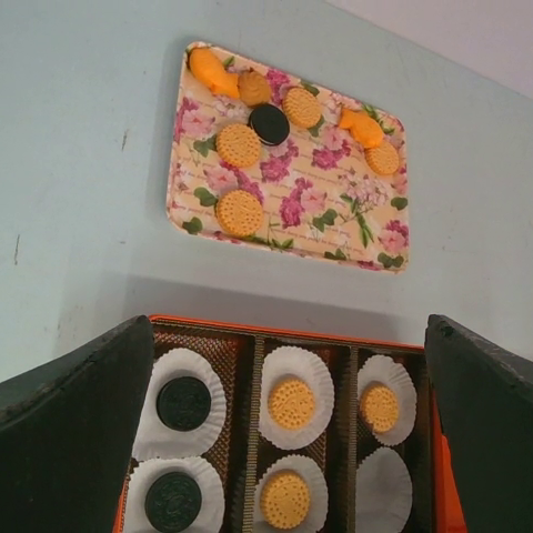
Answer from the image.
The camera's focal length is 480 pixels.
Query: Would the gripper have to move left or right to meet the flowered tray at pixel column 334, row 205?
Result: Right for the flowered tray at pixel column 334, row 205.
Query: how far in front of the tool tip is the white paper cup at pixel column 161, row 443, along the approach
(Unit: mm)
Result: Roughly 59 millimetres ahead of the tips.
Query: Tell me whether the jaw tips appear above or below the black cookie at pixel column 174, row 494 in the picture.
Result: The jaw tips appear above the black cookie at pixel column 174, row 494 in the picture.
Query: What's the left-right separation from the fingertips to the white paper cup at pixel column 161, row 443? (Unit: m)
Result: Approximately 0.11 metres to the left.
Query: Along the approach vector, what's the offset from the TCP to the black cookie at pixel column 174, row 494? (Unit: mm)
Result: The black cookie at pixel column 174, row 494 is 24 millimetres ahead.
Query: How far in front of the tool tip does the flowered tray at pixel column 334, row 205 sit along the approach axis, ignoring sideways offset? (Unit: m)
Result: Approximately 0.33 metres.
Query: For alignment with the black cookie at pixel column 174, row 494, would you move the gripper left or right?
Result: Hmm, left.
